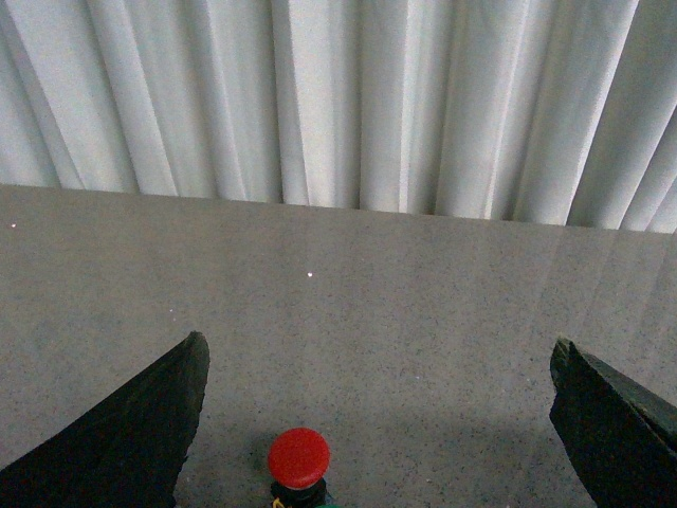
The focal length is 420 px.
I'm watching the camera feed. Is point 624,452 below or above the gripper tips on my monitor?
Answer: below
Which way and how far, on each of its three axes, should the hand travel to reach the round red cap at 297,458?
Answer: 33 millimeters left, 161 millimeters down, 83 millimeters forward
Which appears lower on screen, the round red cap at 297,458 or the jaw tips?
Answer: the round red cap at 297,458
